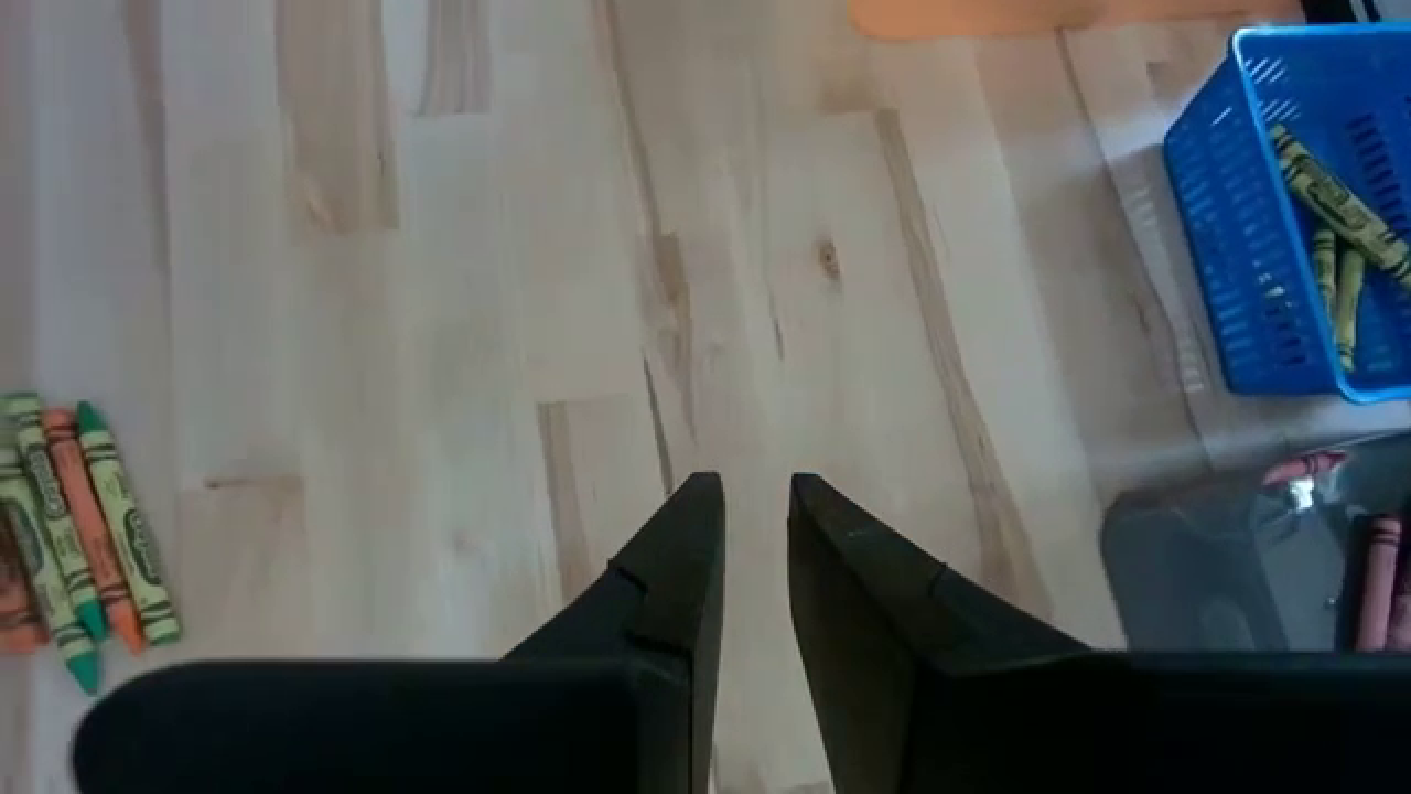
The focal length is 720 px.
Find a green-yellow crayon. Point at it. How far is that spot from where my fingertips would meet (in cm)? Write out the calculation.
Where the fingertips would meet: at (771, 516), depth: about 10.9 cm
Green-yellow crayon: at (135, 548), depth: about 24.6 cm
Forward = object depth - fingertip depth = 24.6 - 10.9 = 13.7 cm
Right of the fingertips: about -20.6 cm
Down from the fingertips: about 3.5 cm
Straight-line distance = sqrt(forward^2 + right^2 + down^2) = sqrt(13.7^2 + (-20.6)^2 + 3.5^2) = 25.0 cm
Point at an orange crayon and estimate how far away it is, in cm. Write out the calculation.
Location: (60, 422)
Edge pixels: (54, 408), (130, 652)
Size in pixels = sqrt((130 - 54)^2 + (652 - 408)^2) = 256 px
Actual size: about 9.1 cm
Distance = focal length * actual size / size in pixels = 720 * 9.1 / 256 = 25.6 cm
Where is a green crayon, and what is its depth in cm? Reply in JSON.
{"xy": [95, 620], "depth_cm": 24.1}
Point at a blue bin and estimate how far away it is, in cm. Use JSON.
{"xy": [1315, 78], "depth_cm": 31.0}
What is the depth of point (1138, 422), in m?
0.304
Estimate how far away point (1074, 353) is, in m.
0.307
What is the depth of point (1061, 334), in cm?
30.9
